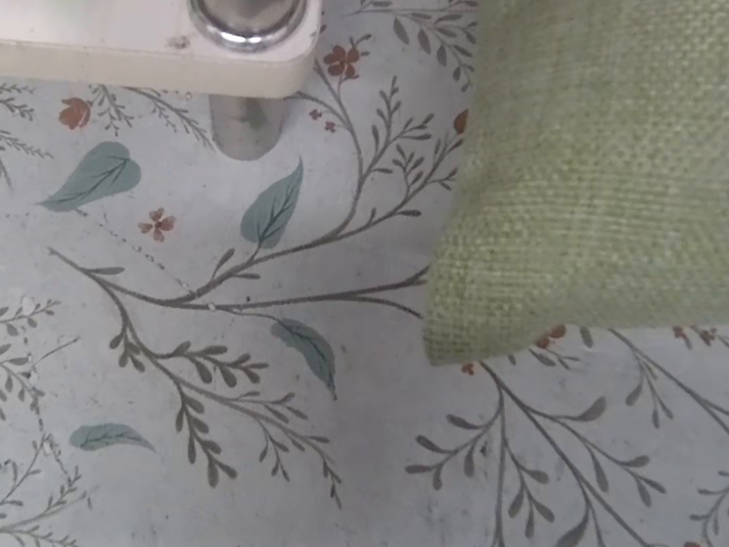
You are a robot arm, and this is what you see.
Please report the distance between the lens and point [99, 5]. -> about 16.4 cm
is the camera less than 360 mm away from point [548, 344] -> yes
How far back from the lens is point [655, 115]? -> about 14.6 cm
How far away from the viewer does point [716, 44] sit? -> about 14.7 cm
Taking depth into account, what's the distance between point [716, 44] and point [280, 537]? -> about 15.4 cm
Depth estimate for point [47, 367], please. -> about 19.9 cm
